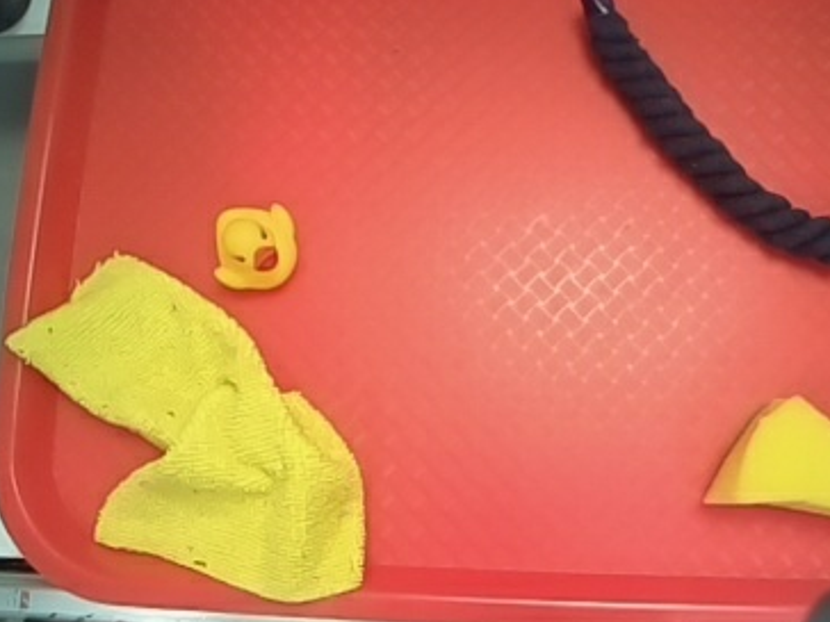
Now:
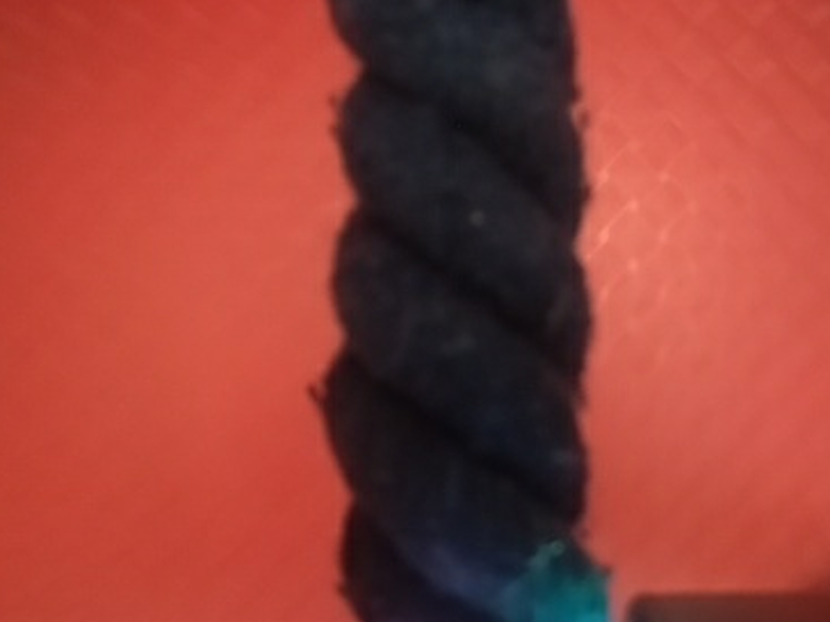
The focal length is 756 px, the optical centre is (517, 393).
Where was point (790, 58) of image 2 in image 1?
[787, 33]
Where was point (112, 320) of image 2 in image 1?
[466, 138]
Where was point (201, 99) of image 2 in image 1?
[518, 43]
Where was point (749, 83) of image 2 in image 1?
[768, 44]
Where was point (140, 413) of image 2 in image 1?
[475, 183]
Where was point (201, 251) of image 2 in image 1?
[513, 109]
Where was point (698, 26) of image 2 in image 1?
[744, 19]
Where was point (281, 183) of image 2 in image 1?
[553, 80]
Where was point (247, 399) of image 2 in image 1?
[529, 178]
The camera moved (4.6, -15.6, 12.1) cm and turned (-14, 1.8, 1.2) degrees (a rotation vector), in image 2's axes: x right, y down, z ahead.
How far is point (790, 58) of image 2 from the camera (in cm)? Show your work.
Same point in image 1: (787, 33)
Lens distortion: too large to triangulate
Estimated depth ~ 14.0 cm
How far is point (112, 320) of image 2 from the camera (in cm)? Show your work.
Same point in image 1: (466, 138)
Lens distortion: too large to triangulate
Estimated depth ~ 14.4 cm
